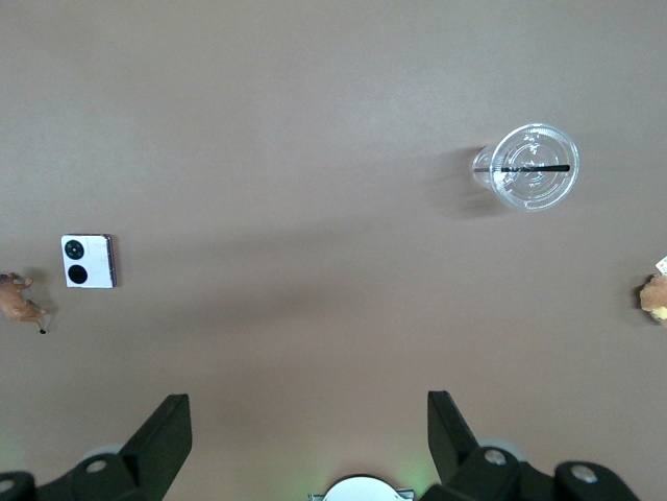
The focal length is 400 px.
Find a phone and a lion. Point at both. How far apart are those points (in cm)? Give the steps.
Phone: at (89, 262), depth ≈ 62.7 cm
Lion: at (19, 301), depth ≈ 62.7 cm
Offset in the image plane ≈ 12.6 cm
Depth offset = 62.7 - 62.7 = 0.0 cm
Straight-line distance = sqrt(offset in the image plane^2 + depth offset^2) = sqrt(12.6^2 + 0.0^2) = 12.6 cm
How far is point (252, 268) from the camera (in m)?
0.63
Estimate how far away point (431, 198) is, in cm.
59.6
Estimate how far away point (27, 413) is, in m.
0.71
